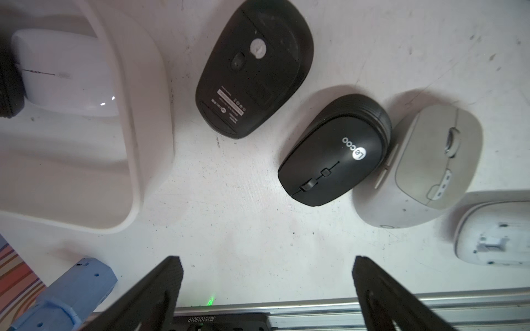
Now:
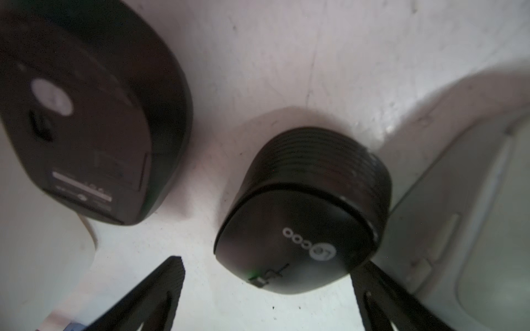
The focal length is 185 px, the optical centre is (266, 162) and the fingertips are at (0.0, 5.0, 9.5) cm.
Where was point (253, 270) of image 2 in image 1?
[308, 176]
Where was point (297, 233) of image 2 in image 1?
[350, 140]
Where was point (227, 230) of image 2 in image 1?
[302, 145]
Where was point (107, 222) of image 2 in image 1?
[224, 132]
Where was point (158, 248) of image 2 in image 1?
[222, 174]
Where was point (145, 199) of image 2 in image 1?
[263, 118]
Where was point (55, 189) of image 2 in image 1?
[208, 102]
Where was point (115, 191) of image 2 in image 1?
[249, 108]
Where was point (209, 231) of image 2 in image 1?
[269, 161]
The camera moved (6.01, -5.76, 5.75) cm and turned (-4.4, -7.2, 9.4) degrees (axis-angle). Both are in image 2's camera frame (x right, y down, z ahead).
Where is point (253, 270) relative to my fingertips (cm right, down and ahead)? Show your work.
Same point in image 1: (308, 176)
Lens distortion: small
Without the rotation = (308, 176) rotated by (4.4, 7.2, -9.4) degrees = (334, 153)
Parallax in y = 153 - 270 = -117 px
Pixels from centre = 153 - 162 = -9 px
Depth = (focal length × move down - pixels from centre × move ahead) / parallax = (185 × (-5.76) - (-9) × 5.75) / (-117) = (-1065.6 - (-51.75)) / (-117) = -1013.85 / (-117) = 8.7 cm
Right of the camera ≈ -0.6 cm
Down from the camera ≈ 4.7 cm
Offset = (right, down, depth) - fingertips = (-0.6, 4.7, 8.7) - (0.0, 5.0, 9.5) = (-0.6, -0.3, -0.8) cm
If I closed now, would that point be between the fingertips? yes
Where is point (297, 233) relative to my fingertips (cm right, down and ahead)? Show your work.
Same point in image 1: (350, 140)
Lens distortion: small
Without the rotation = (350, 140) rotated by (4.4, 7.2, -9.4) degrees = (375, 107)
Parallax in y = 107 - 233 = -126 px
Pixels from centre = 107 - 162 = -55 px
Depth = (focal length × move down - pixels from centre × move ahead) / parallax = (185 × (-5.76) - (-55) × 5.75) / (-126) = (-1065.6 - (-316.25)) / (-126) = -749.35 / (-126) = 5.9 cm
Right of the camera ≈ 1.0 cm
Down from the camera ≈ 2.1 cm
Offset = (right, down, depth) - fingertips = (1.0, 2.1, 5.9) - (0.0, 5.0, 9.5) = (1.0, -2.9, -3.6) cm
If I closed now, would that point be between the fingertips? no
